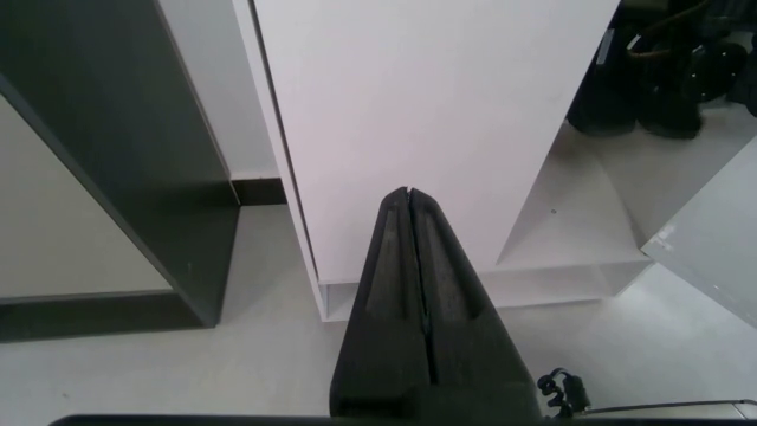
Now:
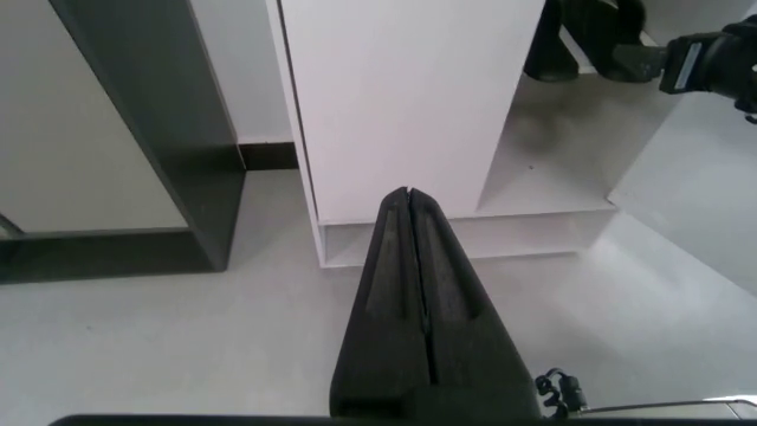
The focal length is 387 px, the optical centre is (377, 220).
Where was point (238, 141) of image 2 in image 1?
[231, 177]
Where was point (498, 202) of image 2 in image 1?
[520, 252]
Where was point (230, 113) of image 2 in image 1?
[221, 147]
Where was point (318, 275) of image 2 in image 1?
[319, 329]
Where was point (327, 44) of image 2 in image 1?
[328, 107]
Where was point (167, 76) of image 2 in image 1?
[143, 125]
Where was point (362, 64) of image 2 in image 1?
[371, 127]
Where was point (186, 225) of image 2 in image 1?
[168, 286]
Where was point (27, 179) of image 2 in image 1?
out of view
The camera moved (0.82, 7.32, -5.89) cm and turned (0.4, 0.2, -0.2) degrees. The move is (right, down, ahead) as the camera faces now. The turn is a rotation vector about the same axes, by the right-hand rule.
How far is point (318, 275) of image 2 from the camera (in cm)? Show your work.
In image 1: (319, 329)
Lens distortion: small
Corrected for the turn = (319, 329) rotated by (-0.4, -0.2, 0.2) degrees = (317, 332)
Disparity in y = 332 − 275 = 57 px
Pixels from centre = 332 − 220 = 112 px
Depth = (focal length × move down − pixels from centre × move ahead) ÷ disparity = (387 × 7.32 − 112 × (-5.89)) ÷ 57 = (2832.84 − (-659.68)) ÷ 57 = 3492.52 ÷ 57 = 61.3 cm
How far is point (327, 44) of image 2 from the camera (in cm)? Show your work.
In image 1: (328, 107)
Lens distortion: small
Corrected for the turn = (328, 107) rotated by (-0.4, -0.2, 0.2) degrees = (327, 110)
Disparity in y = 110 − 44 = 66 px
Pixels from centre = 110 − 220 = -110 px
Depth = (focal length × move down − pixels from centre × move ahead) ÷ disparity = (387 × 7.32 − (-110) × (-5.89)) ÷ 66 = (2832.84 − 647.9) ÷ 66 = 2184.94 ÷ 66 = 33.1 cm
